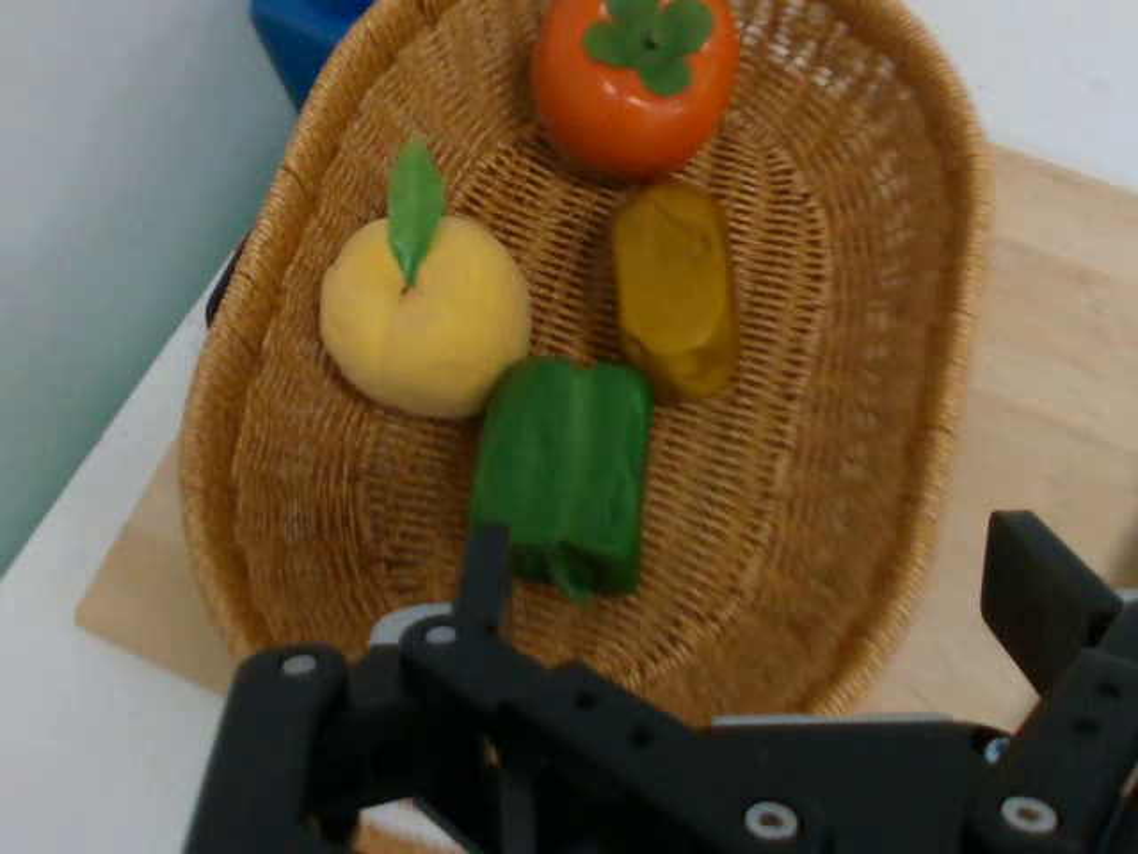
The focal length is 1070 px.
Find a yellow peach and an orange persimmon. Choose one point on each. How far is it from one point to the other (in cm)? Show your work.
Yellow peach: pixel (424, 319), depth: about 39.2 cm
Orange persimmon: pixel (632, 80), depth: about 42.9 cm
Difference across the image: about 12.5 cm
Depth difference = 42.9 - 39.2 = 3.7 cm
Total distance = sqrt(difference across the image^2 + depth difference^2) = sqrt(12.5^2 + 3.7^2) = 13.0 cm
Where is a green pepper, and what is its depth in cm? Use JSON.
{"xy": [566, 470], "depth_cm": 37.5}
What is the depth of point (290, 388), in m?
0.435
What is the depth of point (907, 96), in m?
0.441
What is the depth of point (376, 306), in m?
0.395
